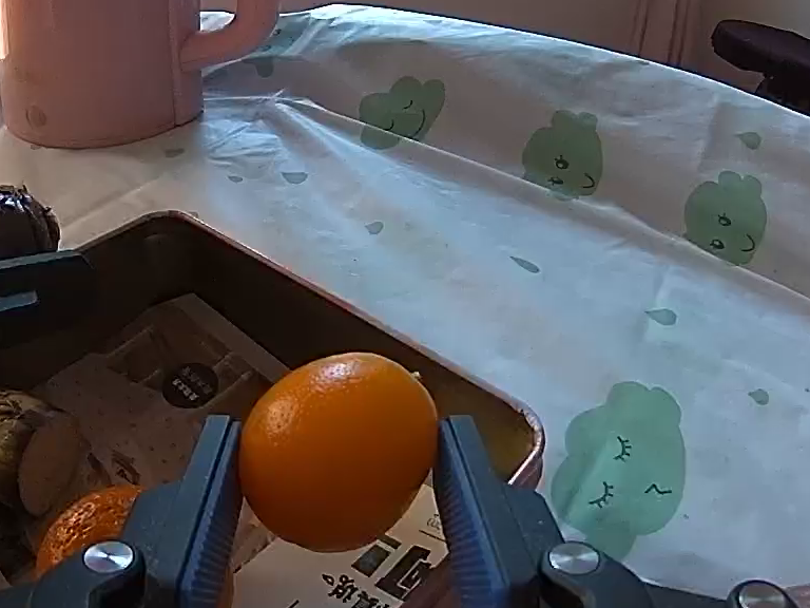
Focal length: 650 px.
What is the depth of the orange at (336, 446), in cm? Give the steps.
Physical span ~ 3.7 cm
Endpoints: (281, 537), (390, 359)
Span in pixels = sqrt((390 - 281)**2 + (537 - 359)**2) = 209 px
Depth = focal length * physical span / span in pixels = 650 * 3.7 / 209 = 11.5 cm
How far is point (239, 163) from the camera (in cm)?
34.0
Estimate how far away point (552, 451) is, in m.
0.188
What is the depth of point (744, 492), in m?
0.168
